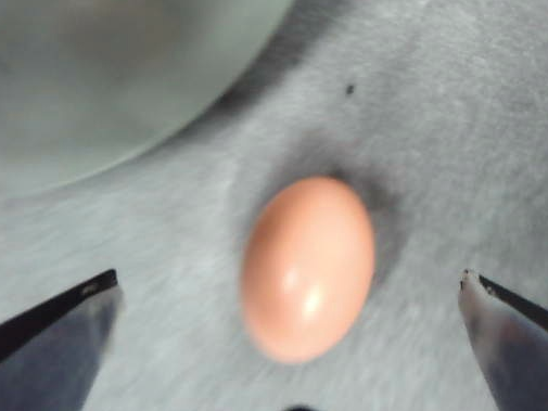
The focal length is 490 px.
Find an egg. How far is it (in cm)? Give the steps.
Pixel: (307, 271)
Edges: (284, 362), (330, 178)
Apparent size = sqrt((330 - 284)**2 + (362 - 178)**2) = 190 px
True size ~ 6.2 cm
Depth = focal length * true size / apparent size = 490 * 6.2 / 190 = 16.0 cm
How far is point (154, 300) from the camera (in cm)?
19.1
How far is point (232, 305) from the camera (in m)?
0.188
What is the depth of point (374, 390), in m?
0.179
